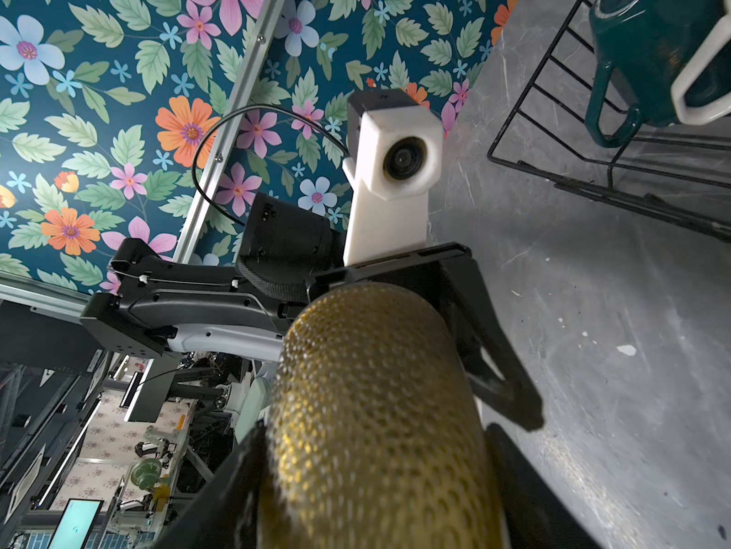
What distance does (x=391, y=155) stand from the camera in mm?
141

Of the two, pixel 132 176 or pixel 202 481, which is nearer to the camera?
pixel 132 176

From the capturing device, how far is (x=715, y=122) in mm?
252

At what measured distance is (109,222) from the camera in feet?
2.03

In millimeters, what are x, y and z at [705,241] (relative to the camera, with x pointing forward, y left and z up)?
(239, -274, 25)

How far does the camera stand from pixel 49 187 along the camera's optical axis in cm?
57.4

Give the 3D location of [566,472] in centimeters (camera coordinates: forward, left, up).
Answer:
(27.7, -18.1, -16.7)

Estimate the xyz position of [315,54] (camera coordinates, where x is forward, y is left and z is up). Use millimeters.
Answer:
(590, 97, 403)

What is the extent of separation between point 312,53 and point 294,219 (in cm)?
51.1

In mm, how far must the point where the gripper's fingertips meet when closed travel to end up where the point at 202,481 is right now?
4154

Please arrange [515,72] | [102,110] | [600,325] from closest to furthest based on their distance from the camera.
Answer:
[600,325]
[515,72]
[102,110]

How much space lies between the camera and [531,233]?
38.5cm

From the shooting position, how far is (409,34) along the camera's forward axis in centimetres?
61.2

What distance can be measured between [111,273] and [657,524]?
2.877 ft

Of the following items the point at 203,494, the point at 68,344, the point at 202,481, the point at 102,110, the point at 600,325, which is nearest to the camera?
the point at 203,494

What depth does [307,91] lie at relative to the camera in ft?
2.01

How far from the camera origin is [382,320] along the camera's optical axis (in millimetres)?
93

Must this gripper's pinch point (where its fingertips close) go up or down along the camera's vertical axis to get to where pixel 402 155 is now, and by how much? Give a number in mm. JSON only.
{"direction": "up", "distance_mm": 100}

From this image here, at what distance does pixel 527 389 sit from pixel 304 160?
642 mm

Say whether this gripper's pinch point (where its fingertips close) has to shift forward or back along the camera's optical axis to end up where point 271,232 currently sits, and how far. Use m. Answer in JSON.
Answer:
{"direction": "forward", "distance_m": 0.129}

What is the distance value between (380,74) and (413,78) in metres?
0.07

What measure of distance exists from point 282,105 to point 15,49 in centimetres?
40.7

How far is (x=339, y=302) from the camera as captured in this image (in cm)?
10.1

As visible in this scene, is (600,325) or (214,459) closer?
(600,325)

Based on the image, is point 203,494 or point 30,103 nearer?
point 203,494

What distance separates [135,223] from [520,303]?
0.71 metres

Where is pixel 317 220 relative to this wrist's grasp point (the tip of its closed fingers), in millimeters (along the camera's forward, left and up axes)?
(146, 38, 88)
